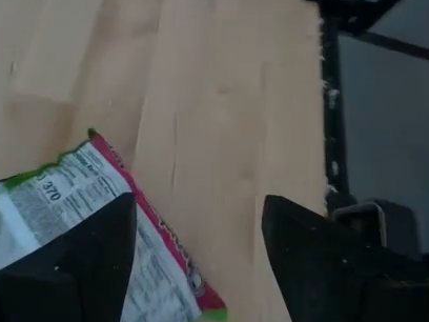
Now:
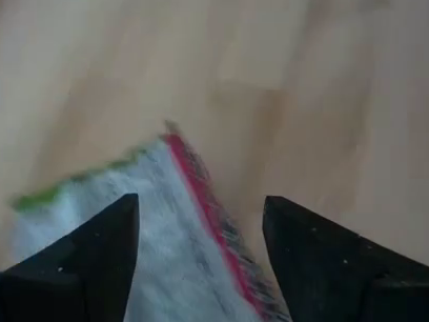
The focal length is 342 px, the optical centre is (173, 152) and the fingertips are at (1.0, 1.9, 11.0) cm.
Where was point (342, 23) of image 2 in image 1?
[125, 49]
